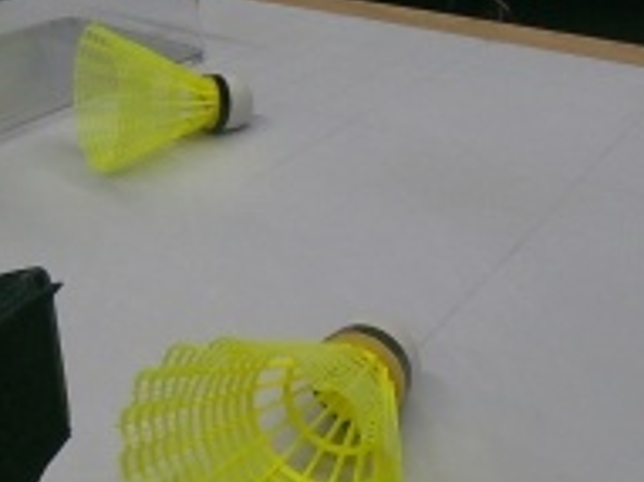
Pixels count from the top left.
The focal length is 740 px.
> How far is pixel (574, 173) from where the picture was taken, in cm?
roughly 31.2cm
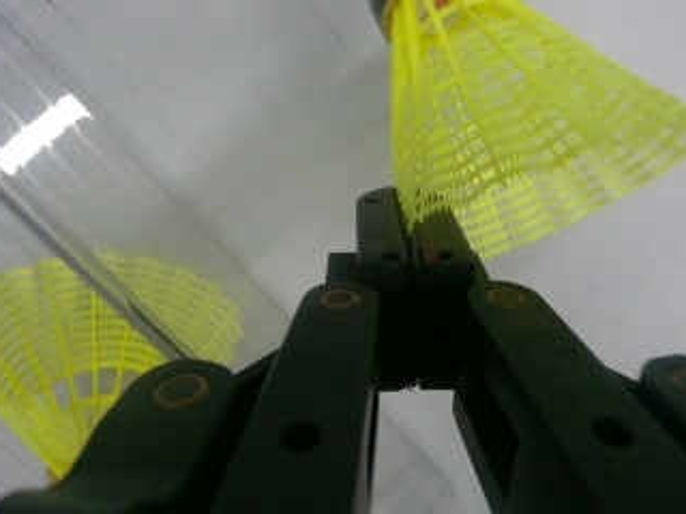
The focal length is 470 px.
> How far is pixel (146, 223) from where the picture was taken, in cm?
roughly 15.5cm
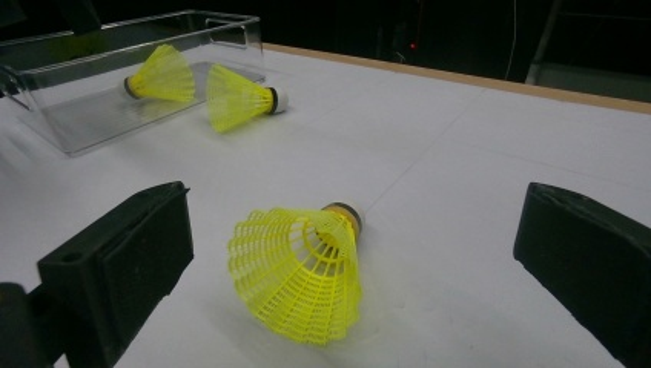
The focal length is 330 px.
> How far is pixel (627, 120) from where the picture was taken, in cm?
roughly 32.1cm
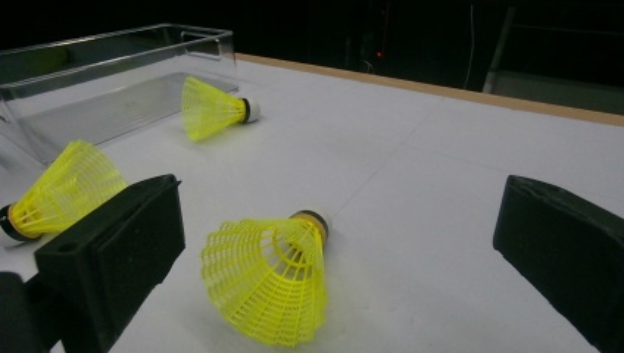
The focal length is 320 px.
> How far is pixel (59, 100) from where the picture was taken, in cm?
roughly 27.6cm
